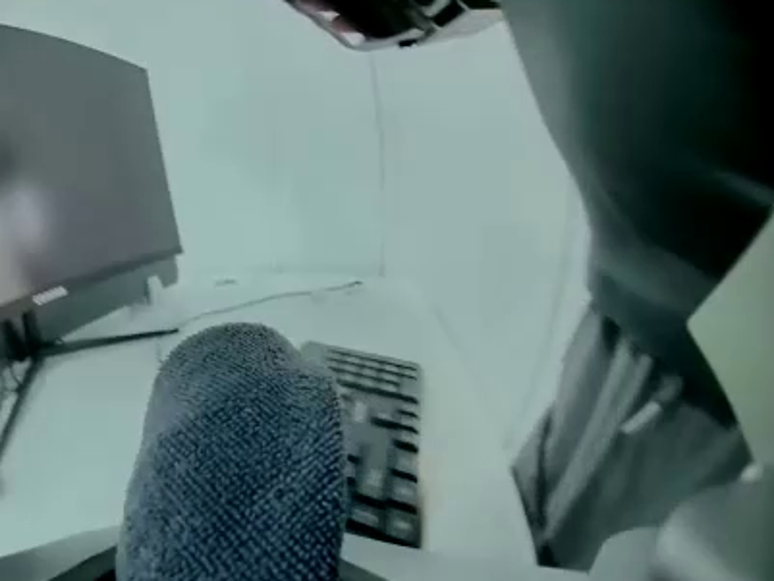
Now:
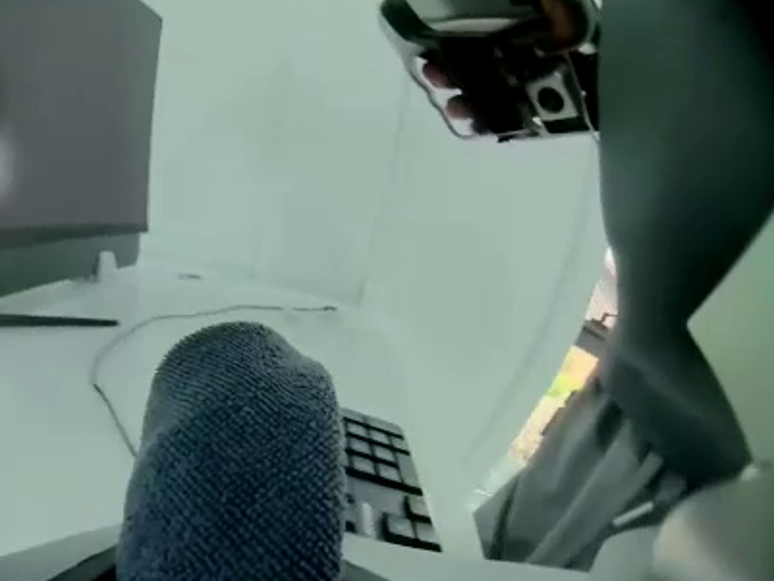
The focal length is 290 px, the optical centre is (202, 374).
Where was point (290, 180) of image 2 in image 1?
[296, 179]
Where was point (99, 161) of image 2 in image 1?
[136, 207]
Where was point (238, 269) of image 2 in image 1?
[267, 268]
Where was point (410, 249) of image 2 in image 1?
[418, 217]
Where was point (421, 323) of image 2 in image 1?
[445, 282]
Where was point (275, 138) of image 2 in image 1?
[274, 145]
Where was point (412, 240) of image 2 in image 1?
[418, 207]
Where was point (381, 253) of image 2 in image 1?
[393, 226]
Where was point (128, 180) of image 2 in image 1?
[161, 216]
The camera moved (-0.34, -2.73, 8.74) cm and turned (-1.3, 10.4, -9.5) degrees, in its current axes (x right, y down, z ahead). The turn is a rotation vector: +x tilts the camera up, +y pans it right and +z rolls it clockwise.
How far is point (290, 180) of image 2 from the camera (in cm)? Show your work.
Match in image 1: (296, 179)
Lens distortion: too large to triangulate
Depth by eye ≈ 59.0 cm
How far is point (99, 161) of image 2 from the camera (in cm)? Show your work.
Match in image 1: (136, 207)
Lens distortion: too large to triangulate
Depth by eye ≈ 30.7 cm
